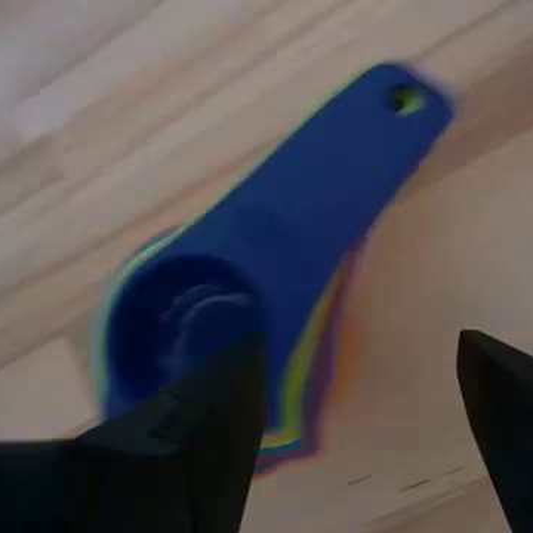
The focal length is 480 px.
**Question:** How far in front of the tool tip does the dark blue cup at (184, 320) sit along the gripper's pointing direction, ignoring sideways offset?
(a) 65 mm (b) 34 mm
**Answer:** b

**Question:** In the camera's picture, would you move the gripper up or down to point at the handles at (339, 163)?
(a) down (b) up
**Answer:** b

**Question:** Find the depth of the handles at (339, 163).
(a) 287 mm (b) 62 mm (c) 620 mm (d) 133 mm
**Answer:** d

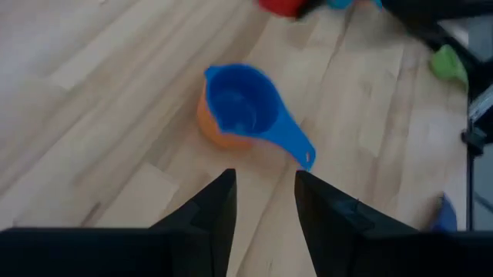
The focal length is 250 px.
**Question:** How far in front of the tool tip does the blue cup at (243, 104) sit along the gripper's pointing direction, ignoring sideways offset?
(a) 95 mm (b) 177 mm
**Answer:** b

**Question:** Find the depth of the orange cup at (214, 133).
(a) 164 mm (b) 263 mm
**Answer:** b

